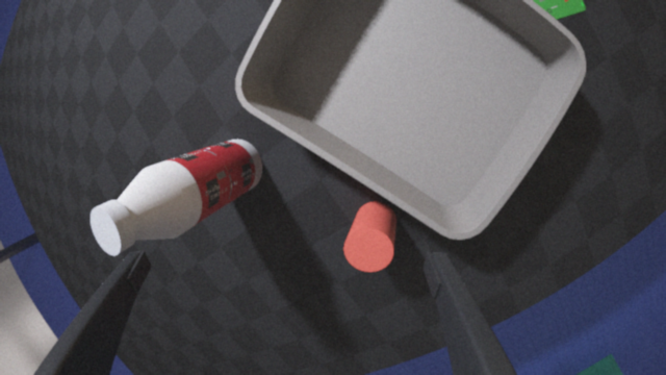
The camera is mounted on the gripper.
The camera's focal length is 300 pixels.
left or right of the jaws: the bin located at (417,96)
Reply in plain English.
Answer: From what I can see, right.
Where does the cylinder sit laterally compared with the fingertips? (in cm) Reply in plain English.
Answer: My estimate is 4.9 centimetres to the right.
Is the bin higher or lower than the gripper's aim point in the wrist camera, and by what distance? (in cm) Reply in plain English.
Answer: About 1.4 centimetres up.
